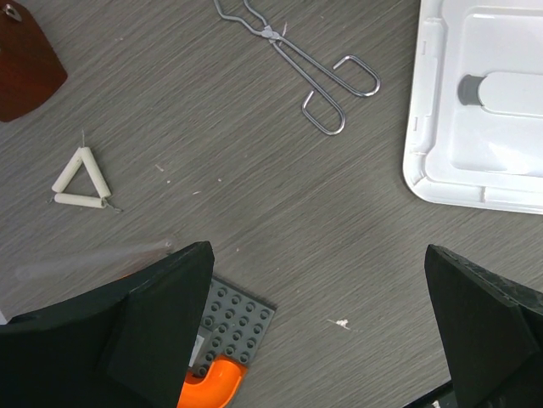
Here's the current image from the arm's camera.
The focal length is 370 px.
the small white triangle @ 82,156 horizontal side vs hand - Left.
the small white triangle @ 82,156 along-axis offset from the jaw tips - 199 millimetres.
